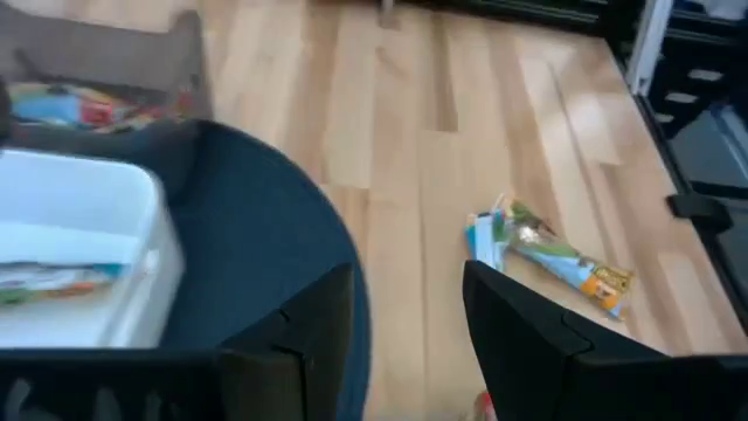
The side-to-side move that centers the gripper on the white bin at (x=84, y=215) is 202mm to the left.
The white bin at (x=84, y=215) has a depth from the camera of 245mm.
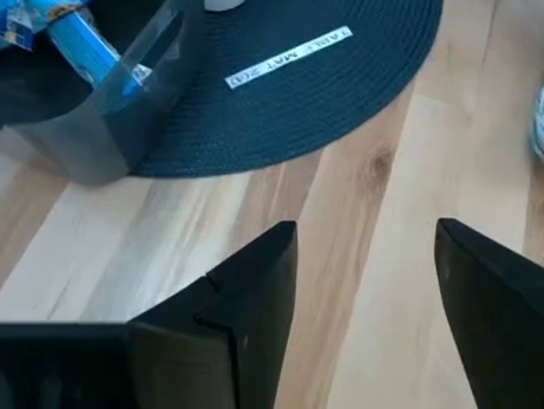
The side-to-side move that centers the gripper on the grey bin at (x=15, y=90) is 204mm to the left.
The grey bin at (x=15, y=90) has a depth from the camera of 274mm.
